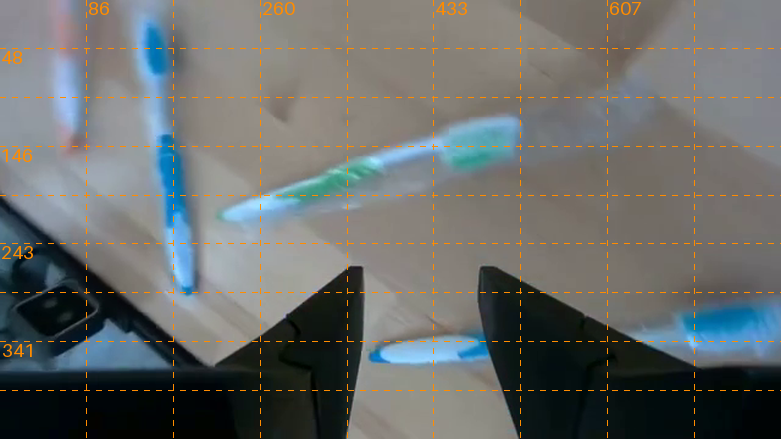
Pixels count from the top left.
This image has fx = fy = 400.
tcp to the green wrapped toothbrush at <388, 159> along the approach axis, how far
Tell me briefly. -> About 85 mm along the axis.
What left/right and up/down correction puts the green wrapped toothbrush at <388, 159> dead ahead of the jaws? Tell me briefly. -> 11 mm to the left and 16 mm up should do it.
